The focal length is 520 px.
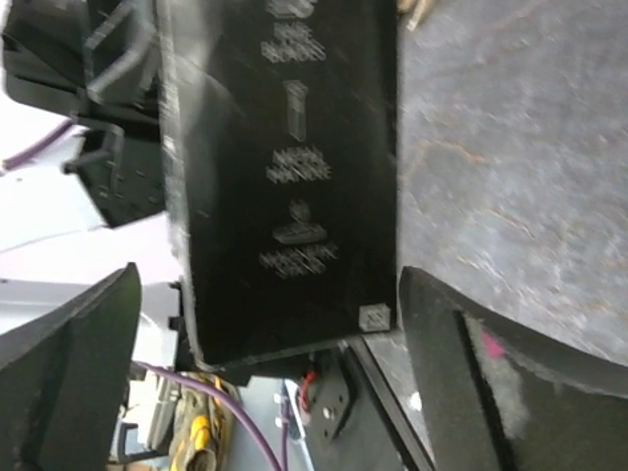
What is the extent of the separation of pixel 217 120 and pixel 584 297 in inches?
8.70

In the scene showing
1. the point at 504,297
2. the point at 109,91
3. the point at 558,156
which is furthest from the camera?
the point at 504,297

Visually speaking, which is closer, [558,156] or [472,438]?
[472,438]

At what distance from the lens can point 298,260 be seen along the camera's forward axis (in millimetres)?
125

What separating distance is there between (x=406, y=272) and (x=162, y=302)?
36.3 cm

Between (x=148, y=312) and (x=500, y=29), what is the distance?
0.356 m

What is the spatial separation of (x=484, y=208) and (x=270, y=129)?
10.02 inches

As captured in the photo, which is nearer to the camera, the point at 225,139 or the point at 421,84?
the point at 225,139

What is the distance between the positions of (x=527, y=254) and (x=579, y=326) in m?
0.051

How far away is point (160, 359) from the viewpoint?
456 mm

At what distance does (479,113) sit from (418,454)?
237mm

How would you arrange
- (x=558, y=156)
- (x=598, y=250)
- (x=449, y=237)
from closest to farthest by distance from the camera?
(x=598, y=250), (x=558, y=156), (x=449, y=237)

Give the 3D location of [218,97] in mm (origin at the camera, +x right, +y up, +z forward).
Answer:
(-20, 29, 108)

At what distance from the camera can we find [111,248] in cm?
77.1

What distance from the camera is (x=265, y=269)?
0.124 m

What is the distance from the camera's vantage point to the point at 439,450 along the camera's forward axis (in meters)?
0.118

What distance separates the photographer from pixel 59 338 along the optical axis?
0.092 meters

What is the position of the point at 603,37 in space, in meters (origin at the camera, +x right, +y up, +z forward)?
(0.150, 0.103, 0.274)

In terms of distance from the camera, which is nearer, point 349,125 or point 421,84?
point 349,125

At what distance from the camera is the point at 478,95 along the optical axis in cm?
36.4

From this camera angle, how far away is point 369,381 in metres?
0.442

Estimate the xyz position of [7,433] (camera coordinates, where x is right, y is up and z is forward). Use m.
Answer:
(-0.044, -0.028, 0.073)

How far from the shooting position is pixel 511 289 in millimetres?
307
